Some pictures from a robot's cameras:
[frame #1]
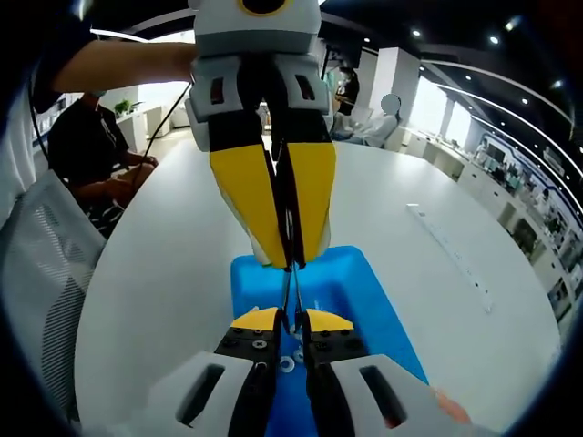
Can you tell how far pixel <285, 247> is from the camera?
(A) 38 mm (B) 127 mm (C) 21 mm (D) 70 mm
D
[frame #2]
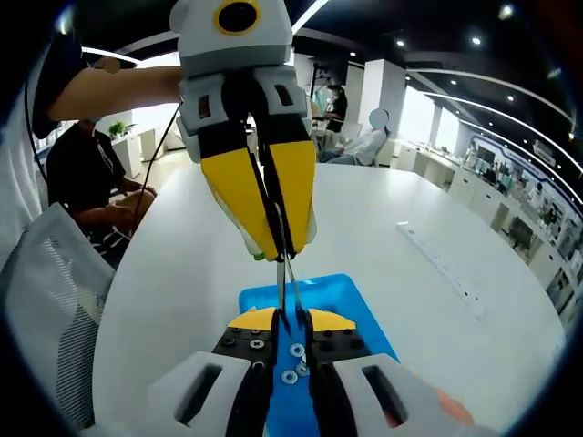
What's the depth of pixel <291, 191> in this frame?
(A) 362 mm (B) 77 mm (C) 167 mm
B
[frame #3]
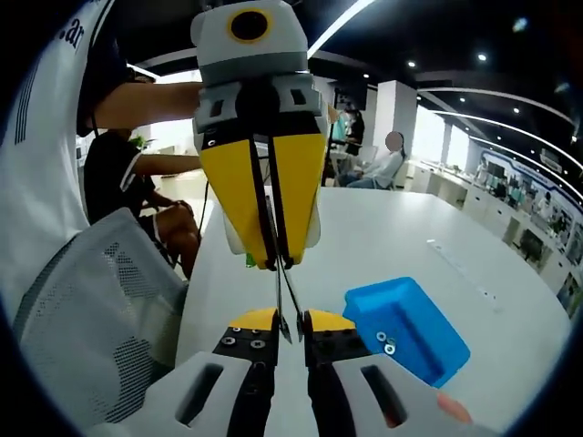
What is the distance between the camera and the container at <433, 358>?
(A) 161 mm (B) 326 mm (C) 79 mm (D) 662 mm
A
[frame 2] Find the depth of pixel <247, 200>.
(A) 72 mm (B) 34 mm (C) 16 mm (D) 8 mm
A
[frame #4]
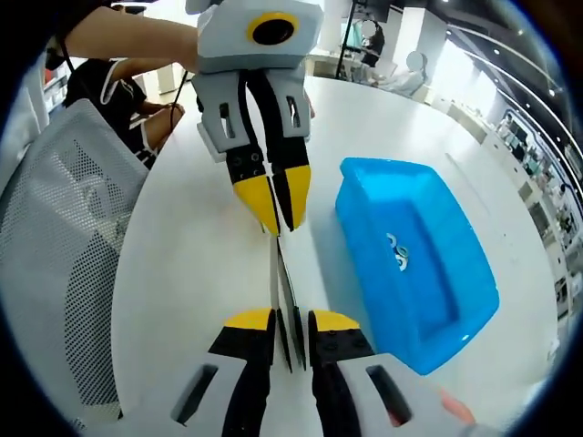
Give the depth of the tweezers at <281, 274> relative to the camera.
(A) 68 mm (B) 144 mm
B
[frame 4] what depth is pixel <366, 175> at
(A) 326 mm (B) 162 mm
B
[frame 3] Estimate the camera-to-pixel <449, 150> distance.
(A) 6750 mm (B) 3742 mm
B
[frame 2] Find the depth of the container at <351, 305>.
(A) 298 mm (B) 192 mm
B
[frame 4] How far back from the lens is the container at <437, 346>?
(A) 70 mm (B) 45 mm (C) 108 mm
C
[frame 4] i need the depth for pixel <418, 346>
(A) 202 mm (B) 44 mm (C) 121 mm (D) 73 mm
D
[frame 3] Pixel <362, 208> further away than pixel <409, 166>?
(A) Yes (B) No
B
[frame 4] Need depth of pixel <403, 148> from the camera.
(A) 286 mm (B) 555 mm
A
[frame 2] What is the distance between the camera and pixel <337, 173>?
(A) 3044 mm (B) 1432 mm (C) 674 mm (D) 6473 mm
C
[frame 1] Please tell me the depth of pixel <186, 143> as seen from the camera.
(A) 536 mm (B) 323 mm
A
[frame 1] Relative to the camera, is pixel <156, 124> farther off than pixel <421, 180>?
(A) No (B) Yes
B
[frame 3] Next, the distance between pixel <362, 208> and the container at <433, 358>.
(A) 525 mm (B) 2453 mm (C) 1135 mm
A
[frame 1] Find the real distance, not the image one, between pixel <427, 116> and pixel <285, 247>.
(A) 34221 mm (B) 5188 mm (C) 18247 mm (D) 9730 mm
B
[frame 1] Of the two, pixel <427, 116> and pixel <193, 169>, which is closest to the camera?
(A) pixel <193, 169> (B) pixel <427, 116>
A
